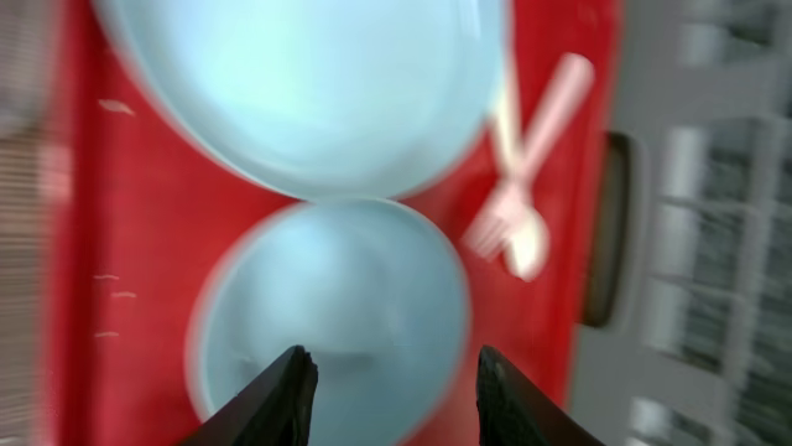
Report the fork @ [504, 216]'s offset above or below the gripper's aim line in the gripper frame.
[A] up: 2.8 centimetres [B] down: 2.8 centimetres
[B]

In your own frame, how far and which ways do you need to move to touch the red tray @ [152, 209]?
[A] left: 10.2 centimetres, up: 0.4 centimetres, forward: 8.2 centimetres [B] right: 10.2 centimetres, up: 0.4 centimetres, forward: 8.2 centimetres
[A]

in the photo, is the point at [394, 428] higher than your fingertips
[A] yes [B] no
[B]

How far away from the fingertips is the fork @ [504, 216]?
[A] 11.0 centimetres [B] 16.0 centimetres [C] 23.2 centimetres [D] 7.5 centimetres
[B]

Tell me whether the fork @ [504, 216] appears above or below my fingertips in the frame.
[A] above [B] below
[A]

